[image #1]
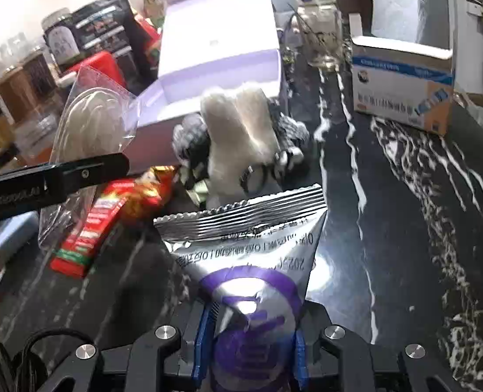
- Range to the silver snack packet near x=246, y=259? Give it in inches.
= 3.5
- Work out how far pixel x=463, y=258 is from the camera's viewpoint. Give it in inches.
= 5.1
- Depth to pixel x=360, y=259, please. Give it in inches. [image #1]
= 6.2
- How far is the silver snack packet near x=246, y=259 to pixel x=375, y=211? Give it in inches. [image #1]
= 5.3
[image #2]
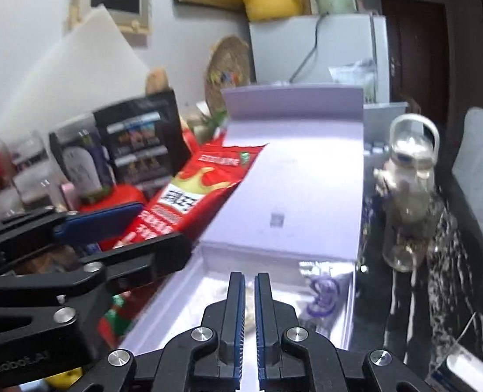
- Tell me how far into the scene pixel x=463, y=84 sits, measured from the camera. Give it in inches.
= 88.3
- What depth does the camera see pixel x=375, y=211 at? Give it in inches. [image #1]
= 7.2
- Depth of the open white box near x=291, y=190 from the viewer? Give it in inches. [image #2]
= 14.6
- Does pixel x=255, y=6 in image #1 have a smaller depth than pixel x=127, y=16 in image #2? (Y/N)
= Y.
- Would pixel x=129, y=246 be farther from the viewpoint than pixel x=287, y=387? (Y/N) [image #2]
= Y.
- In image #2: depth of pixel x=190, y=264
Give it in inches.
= 14.4
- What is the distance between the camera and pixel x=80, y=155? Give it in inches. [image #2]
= 11.8
